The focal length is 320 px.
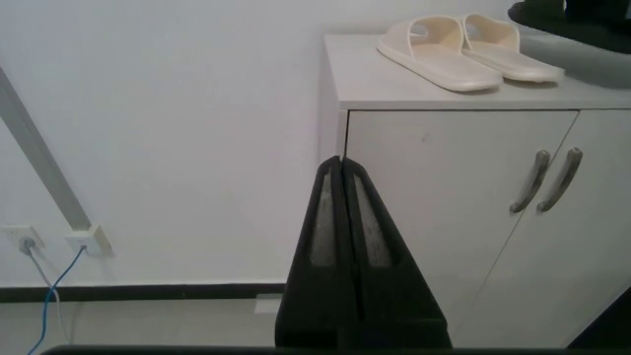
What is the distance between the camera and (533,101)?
0.283 metres

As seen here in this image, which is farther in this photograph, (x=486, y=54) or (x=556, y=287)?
(x=556, y=287)

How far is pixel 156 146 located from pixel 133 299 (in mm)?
441

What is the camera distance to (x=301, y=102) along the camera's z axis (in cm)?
51.2

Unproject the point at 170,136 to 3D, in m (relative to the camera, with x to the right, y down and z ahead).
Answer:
(-0.237, -0.074, 0.536)

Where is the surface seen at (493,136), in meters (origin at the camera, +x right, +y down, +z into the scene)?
(0.169, -0.041, 0.299)

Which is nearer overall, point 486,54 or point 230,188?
point 486,54

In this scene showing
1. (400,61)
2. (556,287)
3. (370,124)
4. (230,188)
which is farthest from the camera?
(230,188)

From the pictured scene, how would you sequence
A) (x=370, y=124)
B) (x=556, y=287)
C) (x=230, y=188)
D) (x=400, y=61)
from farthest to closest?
(x=230, y=188) > (x=556, y=287) > (x=400, y=61) > (x=370, y=124)

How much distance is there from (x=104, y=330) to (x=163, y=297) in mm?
142

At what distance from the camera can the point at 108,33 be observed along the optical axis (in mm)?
442

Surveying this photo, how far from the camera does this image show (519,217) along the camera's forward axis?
1.206 ft

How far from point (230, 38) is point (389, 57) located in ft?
0.767

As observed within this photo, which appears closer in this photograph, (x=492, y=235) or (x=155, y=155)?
(x=492, y=235)

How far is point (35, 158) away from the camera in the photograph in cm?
53.2

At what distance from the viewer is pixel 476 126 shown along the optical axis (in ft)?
0.958

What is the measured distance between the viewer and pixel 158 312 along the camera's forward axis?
76.7 cm

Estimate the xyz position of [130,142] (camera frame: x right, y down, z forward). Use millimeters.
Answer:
(-304, -64, 538)

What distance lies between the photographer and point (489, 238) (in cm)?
38.6

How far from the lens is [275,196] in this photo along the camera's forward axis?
0.617 meters

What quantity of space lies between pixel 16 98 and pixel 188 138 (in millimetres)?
252

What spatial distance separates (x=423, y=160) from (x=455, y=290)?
250 mm

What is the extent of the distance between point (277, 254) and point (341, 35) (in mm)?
468
